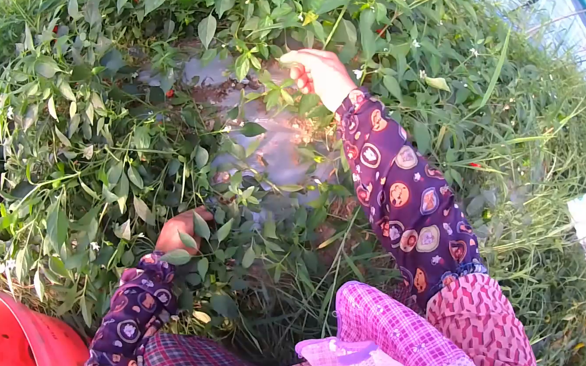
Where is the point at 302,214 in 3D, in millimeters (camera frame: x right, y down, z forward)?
(21, 69, 591)

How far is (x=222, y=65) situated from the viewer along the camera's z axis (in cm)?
76.8

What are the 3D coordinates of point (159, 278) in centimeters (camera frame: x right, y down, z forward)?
(-22.0, 16.1, 39.1)

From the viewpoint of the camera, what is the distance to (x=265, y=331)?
0.600m

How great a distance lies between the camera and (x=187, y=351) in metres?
0.281

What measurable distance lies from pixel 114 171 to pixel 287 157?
0.428 metres

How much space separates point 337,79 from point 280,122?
359mm

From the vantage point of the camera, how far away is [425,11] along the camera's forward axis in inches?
17.52

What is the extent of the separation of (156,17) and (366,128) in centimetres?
69.4

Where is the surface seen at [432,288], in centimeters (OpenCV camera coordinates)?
(15.0, 11.2, 24.5)

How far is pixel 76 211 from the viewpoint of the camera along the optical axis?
1.299 ft

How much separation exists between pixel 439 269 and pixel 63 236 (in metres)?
0.496

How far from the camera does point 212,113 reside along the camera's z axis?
70.7cm

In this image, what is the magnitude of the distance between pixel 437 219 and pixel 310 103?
32.9cm

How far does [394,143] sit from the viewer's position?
13.76 inches

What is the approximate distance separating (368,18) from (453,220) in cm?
31.2

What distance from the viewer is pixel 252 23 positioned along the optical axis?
507 millimetres

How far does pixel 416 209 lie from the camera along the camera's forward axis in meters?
0.318
